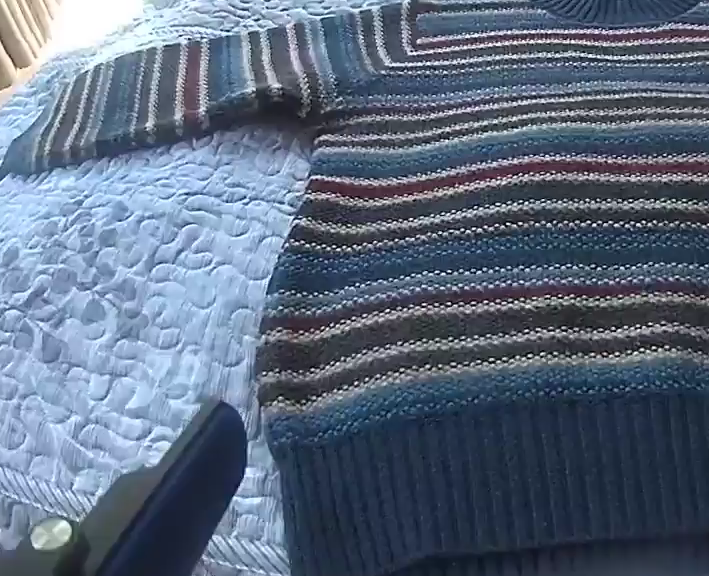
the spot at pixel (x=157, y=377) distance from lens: 14.3 inches
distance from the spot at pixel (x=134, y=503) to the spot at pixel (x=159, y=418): 10.8 inches
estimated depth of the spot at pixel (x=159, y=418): 13.6 inches
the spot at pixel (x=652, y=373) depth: 11.1 inches
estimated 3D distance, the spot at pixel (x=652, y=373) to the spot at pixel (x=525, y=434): 2.9 inches
